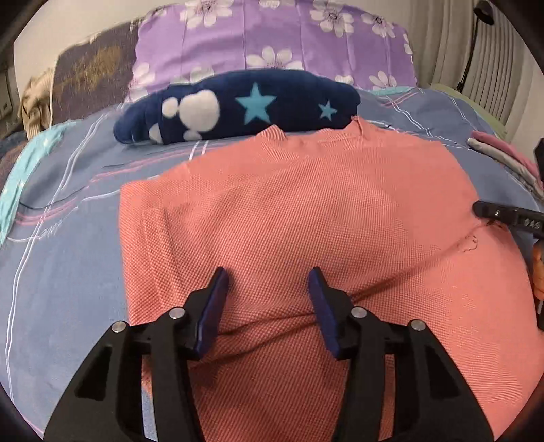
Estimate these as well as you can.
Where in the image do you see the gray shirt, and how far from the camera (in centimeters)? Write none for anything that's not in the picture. none
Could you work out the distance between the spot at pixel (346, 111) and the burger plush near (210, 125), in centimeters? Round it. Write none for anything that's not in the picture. none
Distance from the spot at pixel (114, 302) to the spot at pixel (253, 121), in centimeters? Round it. 26 centimetres
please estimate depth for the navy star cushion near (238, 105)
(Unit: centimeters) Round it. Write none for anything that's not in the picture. 24 centimetres
